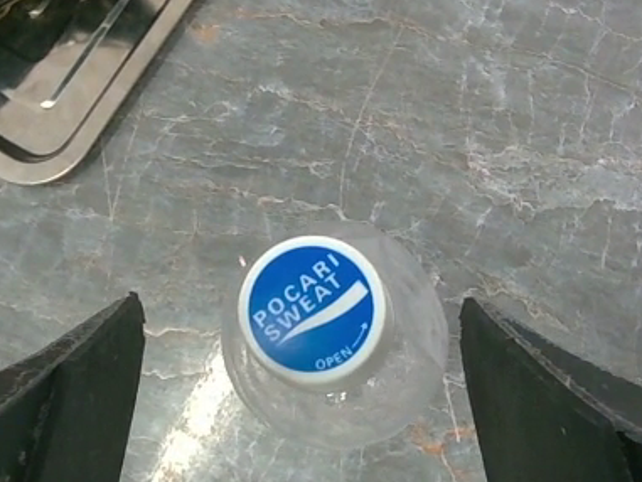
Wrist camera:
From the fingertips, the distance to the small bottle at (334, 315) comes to 24 mm.
